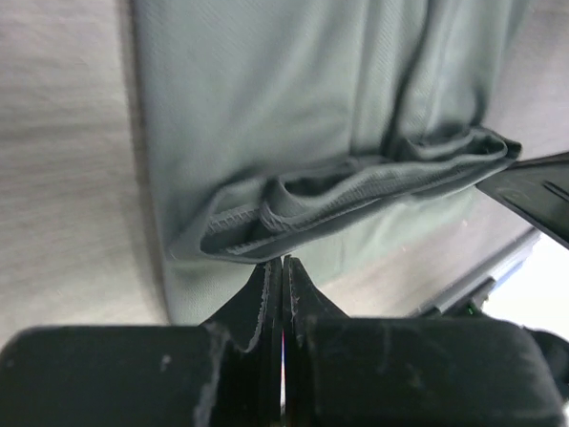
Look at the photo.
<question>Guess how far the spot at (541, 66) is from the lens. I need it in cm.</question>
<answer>31.4 centimeters</answer>
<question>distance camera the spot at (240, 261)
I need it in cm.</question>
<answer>14.4 centimeters</answer>
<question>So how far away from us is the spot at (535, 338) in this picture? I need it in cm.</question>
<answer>43.7 centimeters</answer>
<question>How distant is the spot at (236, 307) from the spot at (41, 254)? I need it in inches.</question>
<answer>2.7 inches</answer>
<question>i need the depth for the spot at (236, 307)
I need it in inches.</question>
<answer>3.6 inches</answer>
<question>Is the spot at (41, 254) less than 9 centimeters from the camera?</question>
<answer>No</answer>
